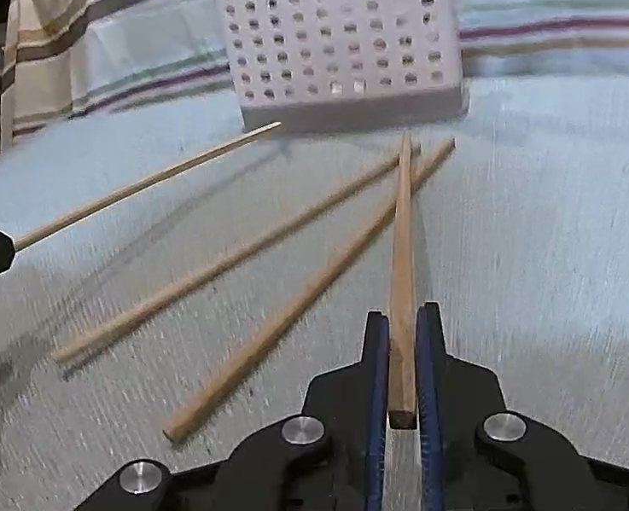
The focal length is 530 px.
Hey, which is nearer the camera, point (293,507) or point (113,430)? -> Point (293,507)
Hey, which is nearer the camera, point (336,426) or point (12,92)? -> Point (336,426)
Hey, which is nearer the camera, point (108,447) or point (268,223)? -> Point (108,447)
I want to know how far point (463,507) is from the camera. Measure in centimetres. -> 6.3 cm
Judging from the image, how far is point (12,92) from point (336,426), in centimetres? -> 97.1 cm
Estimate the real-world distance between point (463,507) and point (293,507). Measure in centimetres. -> 2.3 cm
